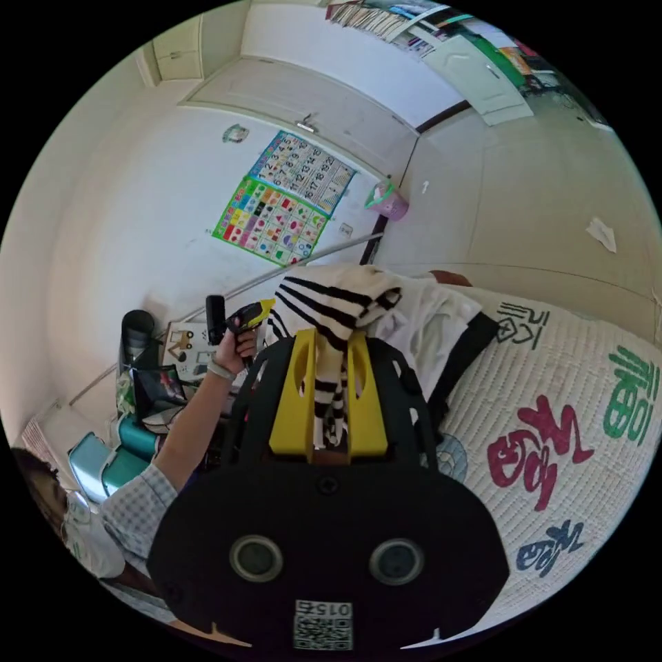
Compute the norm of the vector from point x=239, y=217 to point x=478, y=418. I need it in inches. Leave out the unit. 56.6
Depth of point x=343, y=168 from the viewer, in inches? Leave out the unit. 44.6
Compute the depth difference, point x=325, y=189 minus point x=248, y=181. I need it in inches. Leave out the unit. 6.6
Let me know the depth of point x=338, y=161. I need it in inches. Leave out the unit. 43.5
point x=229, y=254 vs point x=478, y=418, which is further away point x=229, y=254
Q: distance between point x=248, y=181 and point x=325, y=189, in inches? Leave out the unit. 21.1
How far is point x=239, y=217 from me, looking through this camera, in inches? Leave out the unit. 41.2
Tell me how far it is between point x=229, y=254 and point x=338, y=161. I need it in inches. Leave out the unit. 41.6
